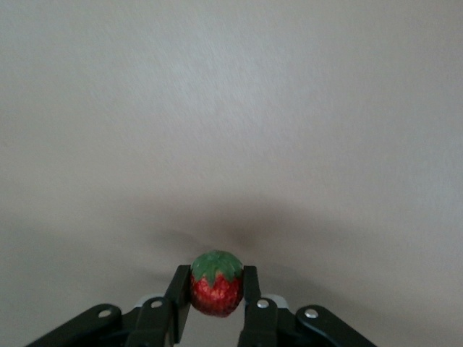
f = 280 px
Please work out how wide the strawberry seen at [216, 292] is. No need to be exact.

around 26 mm

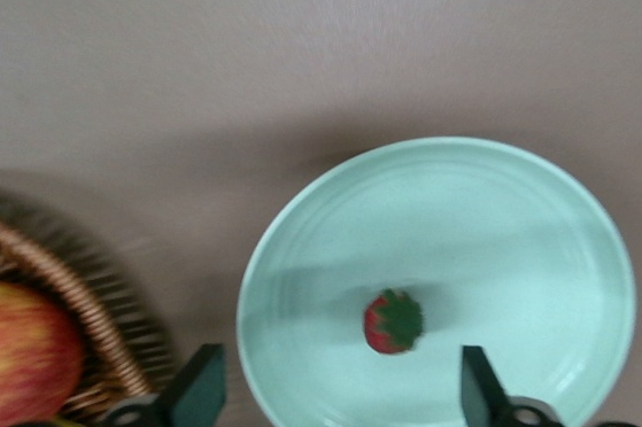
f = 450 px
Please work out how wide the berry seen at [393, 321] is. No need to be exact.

around 33 mm

